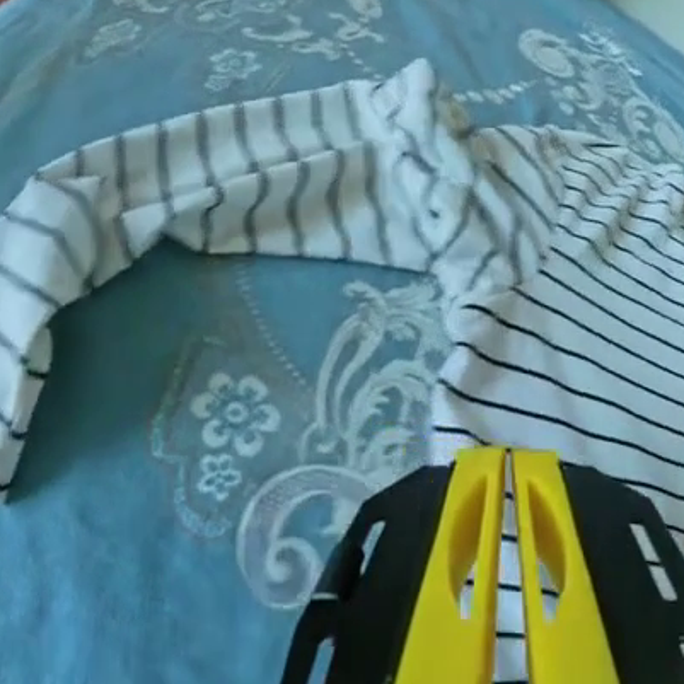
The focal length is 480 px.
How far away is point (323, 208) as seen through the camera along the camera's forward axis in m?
0.297

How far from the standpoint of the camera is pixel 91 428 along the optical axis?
226mm

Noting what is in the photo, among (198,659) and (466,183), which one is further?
(466,183)

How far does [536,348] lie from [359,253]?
125 millimetres

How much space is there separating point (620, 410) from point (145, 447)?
0.942 feet

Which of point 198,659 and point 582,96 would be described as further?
point 582,96

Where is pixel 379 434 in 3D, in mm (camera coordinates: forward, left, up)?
(250, -19, -47)

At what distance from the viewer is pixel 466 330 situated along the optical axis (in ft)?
0.931

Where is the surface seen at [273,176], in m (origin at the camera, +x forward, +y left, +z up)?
(0.294, 0.044, 0.099)

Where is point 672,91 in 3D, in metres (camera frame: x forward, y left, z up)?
(0.545, -0.421, 0.393)

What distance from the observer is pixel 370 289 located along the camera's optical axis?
0.946 feet

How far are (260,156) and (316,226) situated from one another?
66 mm

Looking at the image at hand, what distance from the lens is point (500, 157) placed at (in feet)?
1.138

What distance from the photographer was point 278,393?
0.822ft

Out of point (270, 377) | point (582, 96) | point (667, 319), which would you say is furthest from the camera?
point (582, 96)

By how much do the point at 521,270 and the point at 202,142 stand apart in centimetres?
22.5

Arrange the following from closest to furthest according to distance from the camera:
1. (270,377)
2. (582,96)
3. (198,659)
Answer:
(198,659)
(270,377)
(582,96)

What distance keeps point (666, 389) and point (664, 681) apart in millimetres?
322

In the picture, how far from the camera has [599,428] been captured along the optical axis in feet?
0.897

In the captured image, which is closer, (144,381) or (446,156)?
(144,381)

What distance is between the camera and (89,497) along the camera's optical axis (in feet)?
0.694

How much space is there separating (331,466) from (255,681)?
10.9 centimetres

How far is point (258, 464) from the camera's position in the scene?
233 millimetres
